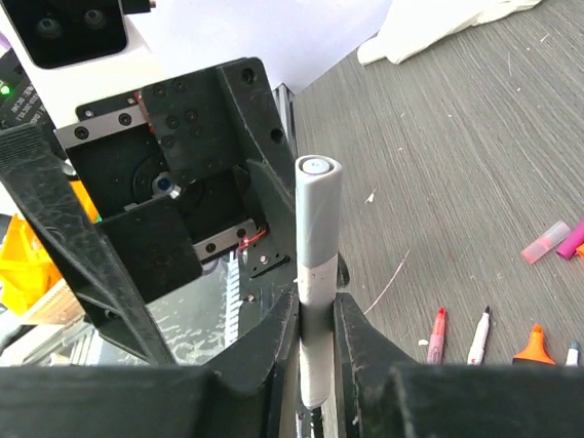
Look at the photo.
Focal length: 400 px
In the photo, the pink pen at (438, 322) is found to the right of the gripper.
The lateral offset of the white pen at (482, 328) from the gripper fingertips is 128 mm right.
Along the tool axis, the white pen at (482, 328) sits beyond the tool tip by 74 mm.
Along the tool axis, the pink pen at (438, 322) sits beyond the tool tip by 90 mm.
